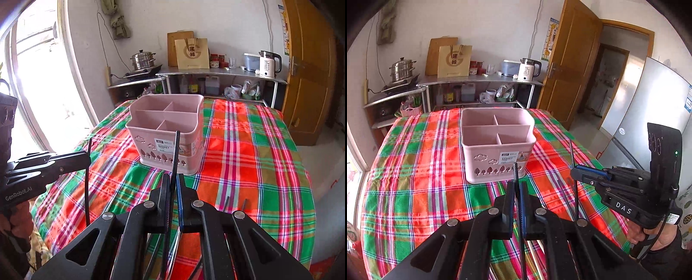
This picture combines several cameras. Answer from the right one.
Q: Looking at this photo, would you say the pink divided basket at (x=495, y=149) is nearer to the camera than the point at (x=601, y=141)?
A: Yes
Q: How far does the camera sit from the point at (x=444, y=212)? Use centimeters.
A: Roughly 21.5 cm from the viewpoint.
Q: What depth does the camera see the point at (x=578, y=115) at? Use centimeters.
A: Around 286.3 cm.
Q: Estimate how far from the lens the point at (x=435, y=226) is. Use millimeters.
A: 186 mm or so.
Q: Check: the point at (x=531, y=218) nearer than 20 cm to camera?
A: Yes
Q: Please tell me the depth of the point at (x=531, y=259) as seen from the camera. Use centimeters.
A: Roughly 18.2 cm.
